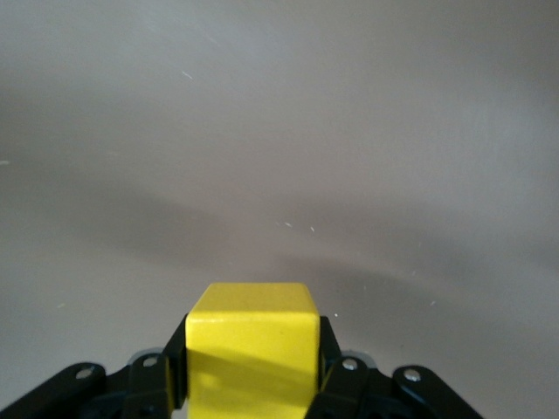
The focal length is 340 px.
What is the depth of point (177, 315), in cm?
33.5
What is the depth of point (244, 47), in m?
0.267
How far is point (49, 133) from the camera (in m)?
0.296
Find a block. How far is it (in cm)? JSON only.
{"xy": [253, 333], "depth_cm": 12.8}
